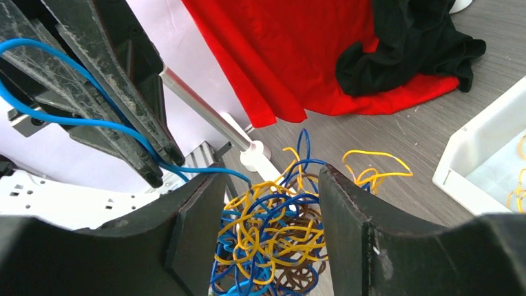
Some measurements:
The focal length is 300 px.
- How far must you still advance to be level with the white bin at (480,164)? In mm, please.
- About 125 mm.
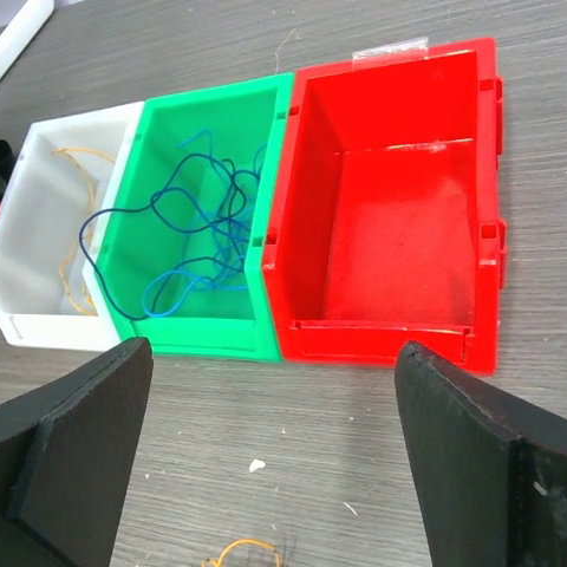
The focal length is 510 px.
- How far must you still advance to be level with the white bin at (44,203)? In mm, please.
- About 249 mm.
